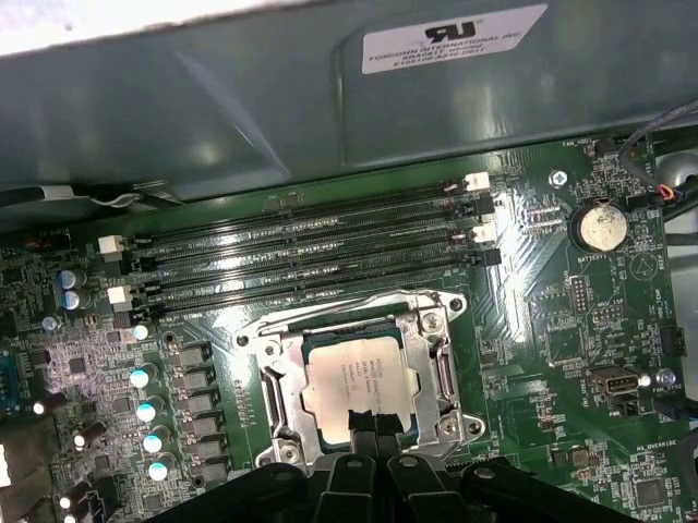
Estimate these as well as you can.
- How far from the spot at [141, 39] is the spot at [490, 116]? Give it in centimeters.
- I get 10.3 centimeters.
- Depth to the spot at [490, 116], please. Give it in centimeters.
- I'd say 13.3 centimeters.
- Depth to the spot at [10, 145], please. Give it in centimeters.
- Around 10.0 centimeters.
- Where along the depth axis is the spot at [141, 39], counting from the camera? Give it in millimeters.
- 63 millimeters from the camera.
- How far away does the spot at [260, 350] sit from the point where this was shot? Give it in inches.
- Roughly 7.4 inches.
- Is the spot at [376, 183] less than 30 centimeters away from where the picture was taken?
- yes
